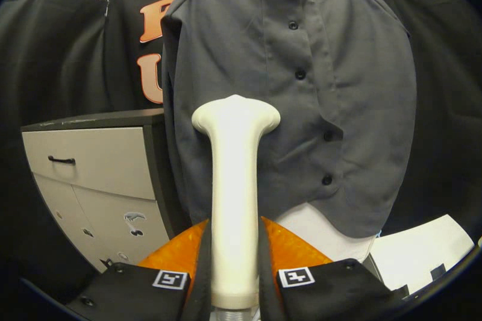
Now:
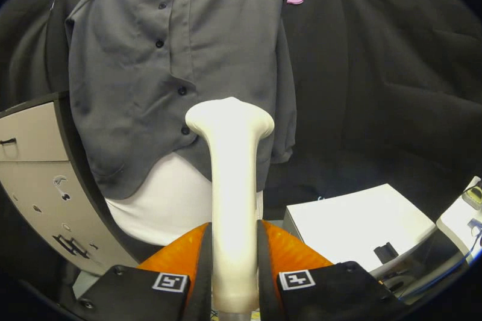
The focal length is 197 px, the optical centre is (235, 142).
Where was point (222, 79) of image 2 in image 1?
[366, 124]
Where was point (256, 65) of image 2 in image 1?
[398, 110]
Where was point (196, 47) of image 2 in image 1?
[341, 84]
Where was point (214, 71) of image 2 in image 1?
[360, 114]
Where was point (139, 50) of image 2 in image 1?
[273, 79]
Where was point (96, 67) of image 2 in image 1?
[211, 92]
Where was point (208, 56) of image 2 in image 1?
[353, 96]
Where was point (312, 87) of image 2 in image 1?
hidden
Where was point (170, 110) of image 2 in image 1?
[312, 157]
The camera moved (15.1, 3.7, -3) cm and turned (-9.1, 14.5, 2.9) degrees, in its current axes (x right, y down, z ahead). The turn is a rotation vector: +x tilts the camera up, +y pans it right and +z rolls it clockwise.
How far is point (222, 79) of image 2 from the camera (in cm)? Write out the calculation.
Match in image 1: (366, 124)
Lens distortion: too large to triangulate
Depth ≈ 31.5 cm
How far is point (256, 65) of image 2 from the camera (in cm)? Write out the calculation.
Match in image 1: (398, 110)
Lens distortion: too large to triangulate
Depth ≈ 29.9 cm
